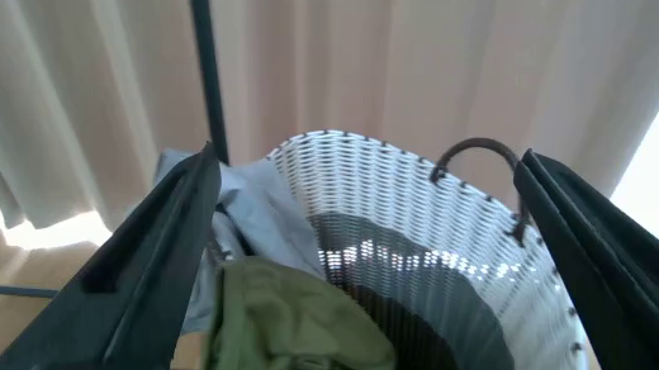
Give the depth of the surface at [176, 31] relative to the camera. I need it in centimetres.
It's 70.7cm away.
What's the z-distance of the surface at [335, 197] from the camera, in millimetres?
Around 651mm.
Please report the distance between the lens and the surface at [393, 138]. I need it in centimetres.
It's roughly 84.7cm from the lens.
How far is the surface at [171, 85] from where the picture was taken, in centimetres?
Approximately 77.5cm.
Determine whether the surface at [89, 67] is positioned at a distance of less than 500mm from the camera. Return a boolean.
false
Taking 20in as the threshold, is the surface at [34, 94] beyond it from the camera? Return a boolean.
true
